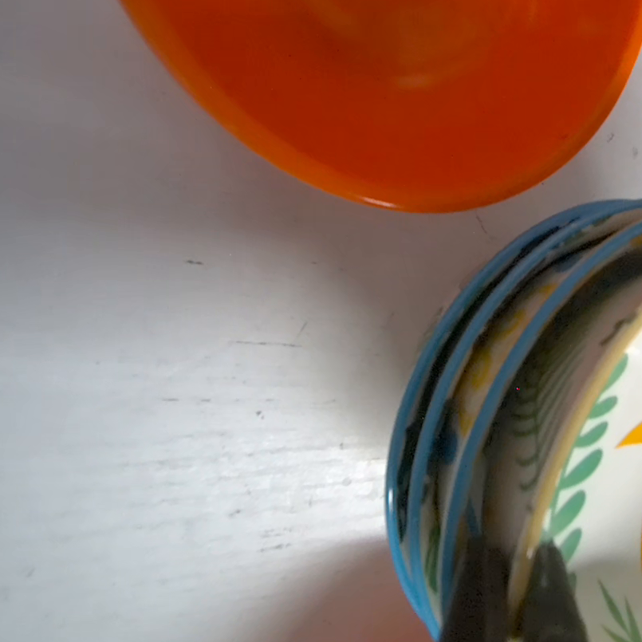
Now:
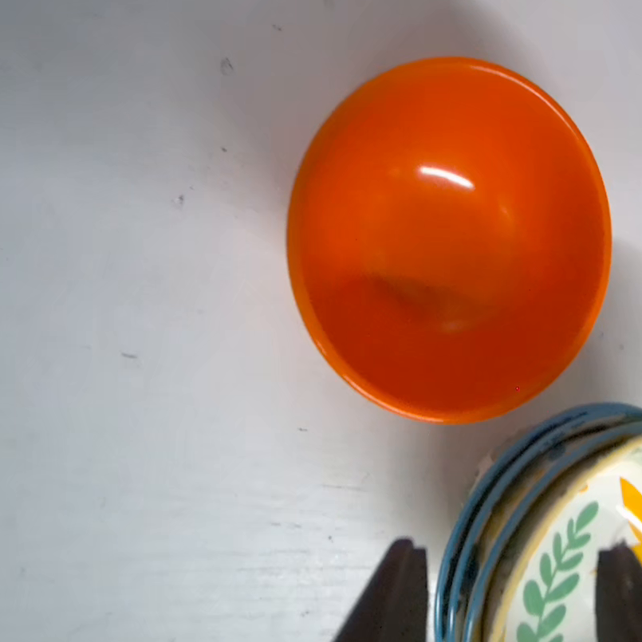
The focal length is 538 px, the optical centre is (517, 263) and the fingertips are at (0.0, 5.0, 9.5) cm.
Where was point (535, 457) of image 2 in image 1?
[538, 269]
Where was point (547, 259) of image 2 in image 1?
out of view
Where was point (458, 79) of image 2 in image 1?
out of view
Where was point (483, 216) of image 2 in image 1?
out of view
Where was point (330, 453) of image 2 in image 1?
[245, 297]
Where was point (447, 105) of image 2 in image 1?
out of view
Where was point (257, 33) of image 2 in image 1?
out of view
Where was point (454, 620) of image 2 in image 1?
[417, 514]
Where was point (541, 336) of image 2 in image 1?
[550, 86]
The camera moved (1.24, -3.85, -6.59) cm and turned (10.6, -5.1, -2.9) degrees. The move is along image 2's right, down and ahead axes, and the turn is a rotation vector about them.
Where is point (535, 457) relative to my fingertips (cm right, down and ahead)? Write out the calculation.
Match in image 1: (538, 269)
Lens distortion: small, but non-square pixels can throw off triangulation
Depth by eye ~ 17.6 cm
Right of the camera ~ 0.6 cm
Down from the camera ~ 5.9 cm
From the fingertips = (right, down, depth) - fingertips = (0.6, 5.9, 17.6) - (0.0, 5.0, 9.5) = (0.6, 0.9, 8.1) cm
If I closed now, would that point be between the fingertips? no
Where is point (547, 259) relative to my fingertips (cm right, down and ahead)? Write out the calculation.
Match in image 1: out of view, so can't triangulate
Depth by eye ~ 21.3 cm
Right of the camera = (x - centre x) * depth / focal length = (547 - 517) * 21.3 / 538 = 1.2 cm
Down from the camera = (y - centre y) * depth / focal length = (259 - 263) * 21.3 / 538 = -0.2 cm
From the fingertips = (right, down, depth) - fingertips = (1.2, -0.2, 21.3) - (0.0, 5.0, 9.5) = (1.2, -5.2, 11.8) cm
If I closed now, would that point be between the fingertips? no
